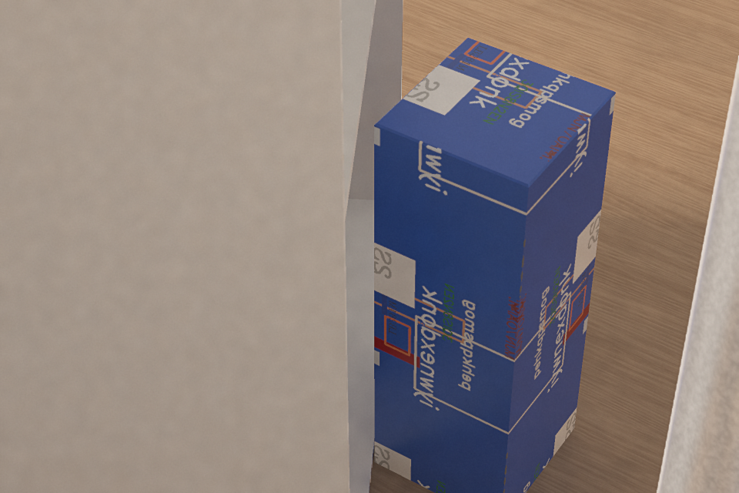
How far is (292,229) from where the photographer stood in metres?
0.530

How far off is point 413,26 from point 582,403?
344 mm

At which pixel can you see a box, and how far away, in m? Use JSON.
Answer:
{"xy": [484, 267], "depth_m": 0.662}

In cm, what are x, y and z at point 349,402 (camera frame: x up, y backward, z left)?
(-7.8, -81.3, 1.0)

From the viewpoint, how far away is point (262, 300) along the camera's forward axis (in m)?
0.553

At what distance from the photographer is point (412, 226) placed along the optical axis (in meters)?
0.673

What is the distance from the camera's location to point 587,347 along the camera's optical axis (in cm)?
84.9

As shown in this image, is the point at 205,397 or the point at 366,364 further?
the point at 366,364

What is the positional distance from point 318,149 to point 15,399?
0.171m

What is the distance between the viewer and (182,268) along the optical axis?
1.792 ft

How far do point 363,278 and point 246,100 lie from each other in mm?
391

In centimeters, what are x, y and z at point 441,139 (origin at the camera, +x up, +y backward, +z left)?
(4.2, -64.2, -2.9)

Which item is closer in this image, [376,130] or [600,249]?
[376,130]

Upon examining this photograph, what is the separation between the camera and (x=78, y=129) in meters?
0.509

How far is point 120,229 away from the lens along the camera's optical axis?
0.537 meters

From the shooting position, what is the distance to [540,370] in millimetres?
721

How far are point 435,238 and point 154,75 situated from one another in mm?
205

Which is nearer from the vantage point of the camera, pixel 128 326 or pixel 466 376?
pixel 128 326
